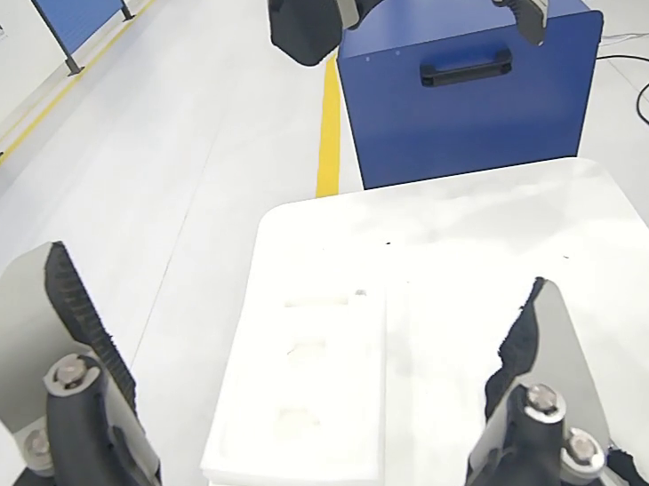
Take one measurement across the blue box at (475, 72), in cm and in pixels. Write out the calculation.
True span: about 40.1 cm
Edges: (344, 94), (595, 53)
Span in the image = sqrt((595 - 344)^2 + (94 - 53)^2) = 254 px
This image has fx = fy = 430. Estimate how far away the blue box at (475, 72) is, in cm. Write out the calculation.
Depth = focal length * true span / span in the image = 430 * 40.1 / 254 = 67.9 cm
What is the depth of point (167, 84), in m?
3.10
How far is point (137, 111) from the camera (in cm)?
293.5
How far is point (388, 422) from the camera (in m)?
0.49
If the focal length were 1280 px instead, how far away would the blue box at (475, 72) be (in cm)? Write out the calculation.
Depth = focal length * true span / span in the image = 1280 * 40.1 / 254 = 202.1 cm
